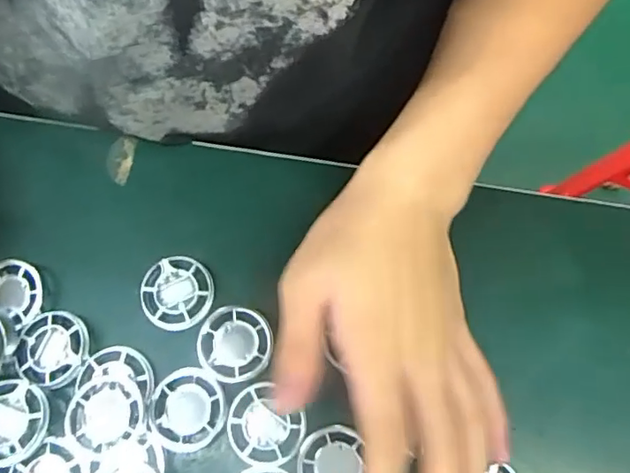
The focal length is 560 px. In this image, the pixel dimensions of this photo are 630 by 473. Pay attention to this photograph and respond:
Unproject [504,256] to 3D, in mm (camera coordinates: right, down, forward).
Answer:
(110, 11, 330)

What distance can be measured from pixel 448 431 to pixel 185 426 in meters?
0.127

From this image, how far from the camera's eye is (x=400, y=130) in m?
0.290

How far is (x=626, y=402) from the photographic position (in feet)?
0.985

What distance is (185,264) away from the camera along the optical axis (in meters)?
0.309

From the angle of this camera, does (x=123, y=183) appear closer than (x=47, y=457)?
No

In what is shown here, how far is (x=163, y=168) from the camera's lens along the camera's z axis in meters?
0.337

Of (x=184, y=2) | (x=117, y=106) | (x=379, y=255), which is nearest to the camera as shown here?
(x=184, y=2)

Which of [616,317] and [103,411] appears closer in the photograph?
[103,411]

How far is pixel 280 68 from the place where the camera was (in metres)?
0.282

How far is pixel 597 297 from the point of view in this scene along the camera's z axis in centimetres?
31.3

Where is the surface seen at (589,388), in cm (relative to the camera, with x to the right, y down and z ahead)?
(14.4, 7.9, 30.3)

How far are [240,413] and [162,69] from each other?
6.96 inches

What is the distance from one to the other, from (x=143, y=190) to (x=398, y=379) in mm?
184

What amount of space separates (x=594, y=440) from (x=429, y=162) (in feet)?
0.543

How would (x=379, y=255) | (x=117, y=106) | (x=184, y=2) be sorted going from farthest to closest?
(x=117, y=106) > (x=379, y=255) > (x=184, y=2)

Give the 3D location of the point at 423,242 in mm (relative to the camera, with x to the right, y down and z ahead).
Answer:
(51, 3, 269)

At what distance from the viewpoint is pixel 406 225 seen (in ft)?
0.881

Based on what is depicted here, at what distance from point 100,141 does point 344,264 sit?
176 millimetres

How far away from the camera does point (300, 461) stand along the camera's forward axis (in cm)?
28.0

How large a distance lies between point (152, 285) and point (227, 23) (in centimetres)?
14.3

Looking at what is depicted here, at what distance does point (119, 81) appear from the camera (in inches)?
11.03

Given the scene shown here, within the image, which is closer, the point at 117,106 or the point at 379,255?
the point at 379,255
